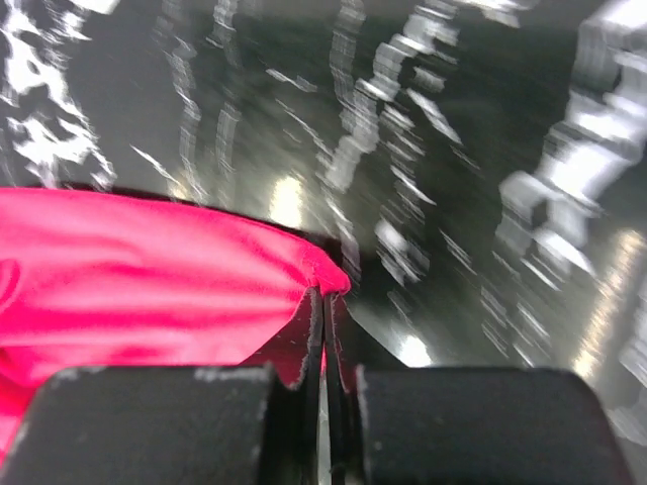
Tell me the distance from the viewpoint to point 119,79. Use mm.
Approximately 161 mm.
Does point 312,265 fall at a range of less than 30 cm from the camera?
Yep.
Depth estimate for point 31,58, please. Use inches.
That's 6.7 in.
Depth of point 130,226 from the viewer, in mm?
I'd say 164 mm.
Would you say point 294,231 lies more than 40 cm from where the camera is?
Nope.
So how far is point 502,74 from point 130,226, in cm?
I get 15.0 cm.
